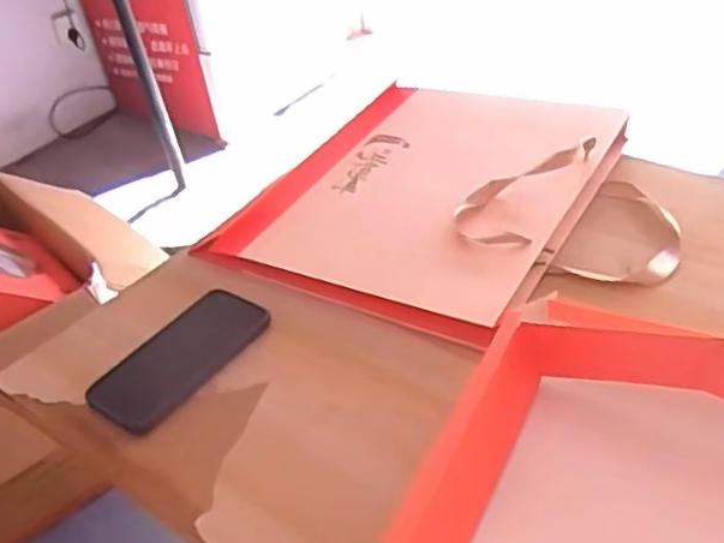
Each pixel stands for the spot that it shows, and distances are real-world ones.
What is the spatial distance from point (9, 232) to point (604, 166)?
1.091 m

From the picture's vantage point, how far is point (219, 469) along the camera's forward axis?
588 mm

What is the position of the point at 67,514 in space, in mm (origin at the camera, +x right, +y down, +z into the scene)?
(-537, 445, 1428)

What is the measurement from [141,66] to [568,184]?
1337 millimetres

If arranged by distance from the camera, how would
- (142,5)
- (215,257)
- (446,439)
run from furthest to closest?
(142,5)
(215,257)
(446,439)

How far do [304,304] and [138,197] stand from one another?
1.588 m

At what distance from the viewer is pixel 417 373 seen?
643 mm

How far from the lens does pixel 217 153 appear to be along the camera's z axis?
230.0 centimetres

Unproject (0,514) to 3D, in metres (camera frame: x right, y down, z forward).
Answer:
(-0.636, 0.428, 1.381)

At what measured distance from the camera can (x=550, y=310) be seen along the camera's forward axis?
59.3 centimetres

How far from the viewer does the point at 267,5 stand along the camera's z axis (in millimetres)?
2296

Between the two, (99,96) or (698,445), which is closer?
(698,445)

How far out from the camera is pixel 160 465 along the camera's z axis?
1.961 ft

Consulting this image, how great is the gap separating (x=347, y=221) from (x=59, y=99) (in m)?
1.791

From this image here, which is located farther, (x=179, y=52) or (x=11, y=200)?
(x=179, y=52)

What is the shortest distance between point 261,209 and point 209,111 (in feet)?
5.043

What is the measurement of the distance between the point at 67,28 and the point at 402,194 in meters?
1.711

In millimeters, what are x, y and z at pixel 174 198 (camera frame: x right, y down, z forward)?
(-520, -202, 2160)

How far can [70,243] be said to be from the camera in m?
1.381

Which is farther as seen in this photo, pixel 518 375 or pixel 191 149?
pixel 191 149

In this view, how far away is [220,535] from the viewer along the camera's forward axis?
537 mm

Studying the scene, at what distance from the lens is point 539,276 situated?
684 millimetres

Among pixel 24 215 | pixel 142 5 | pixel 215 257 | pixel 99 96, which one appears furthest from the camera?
pixel 99 96
